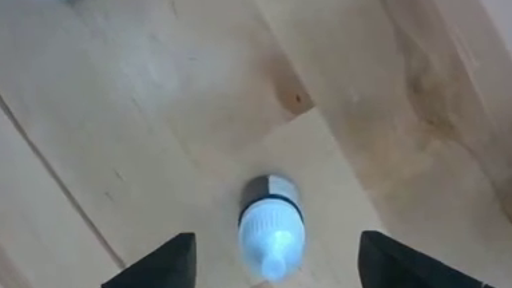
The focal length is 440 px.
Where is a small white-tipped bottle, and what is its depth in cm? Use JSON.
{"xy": [270, 231], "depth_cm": 10.3}
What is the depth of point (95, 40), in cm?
13.4
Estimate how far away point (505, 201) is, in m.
0.140
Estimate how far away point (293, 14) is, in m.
0.129
